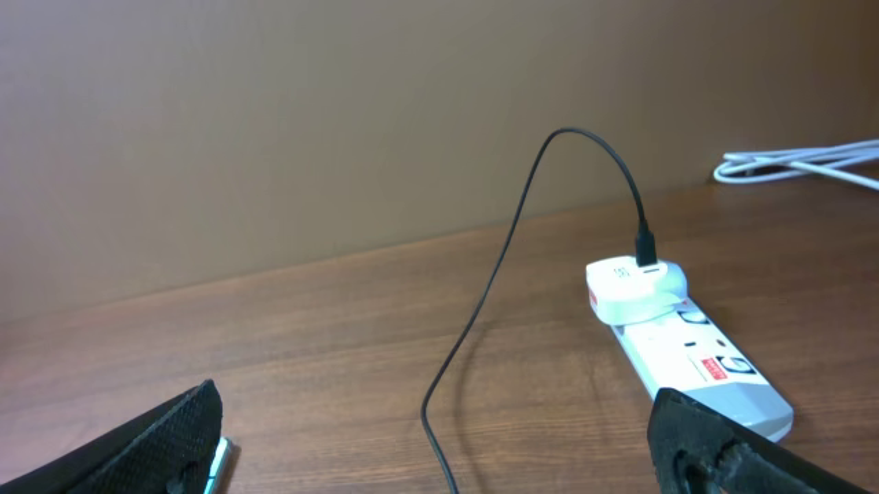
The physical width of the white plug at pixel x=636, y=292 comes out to 7.1 cm.
